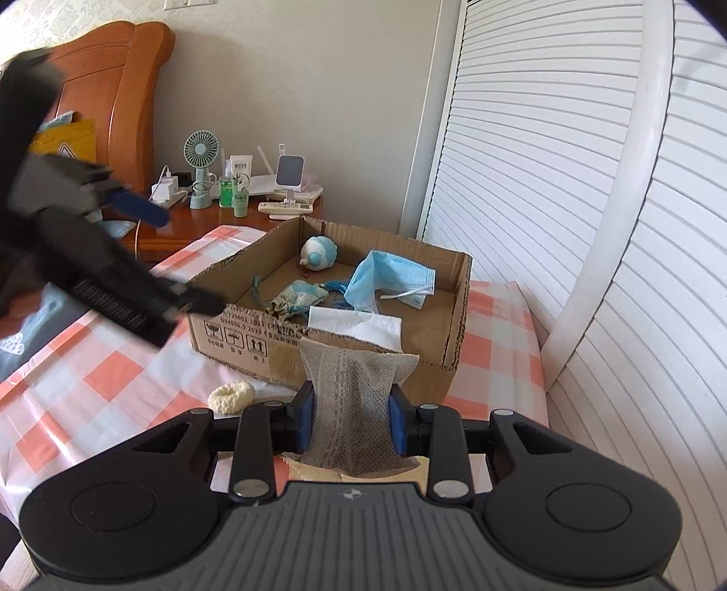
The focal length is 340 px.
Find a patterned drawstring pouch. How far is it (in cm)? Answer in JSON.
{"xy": [298, 296], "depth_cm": 36.6}
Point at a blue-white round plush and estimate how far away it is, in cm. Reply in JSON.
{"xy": [317, 252], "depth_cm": 43.8}
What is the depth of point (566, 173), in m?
0.395
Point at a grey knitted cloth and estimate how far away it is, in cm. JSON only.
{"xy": [350, 400], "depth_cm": 13.4}
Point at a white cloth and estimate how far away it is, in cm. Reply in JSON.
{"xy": [355, 325], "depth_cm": 35.0}
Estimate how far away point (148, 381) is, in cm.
28.8
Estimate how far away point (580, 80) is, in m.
0.319
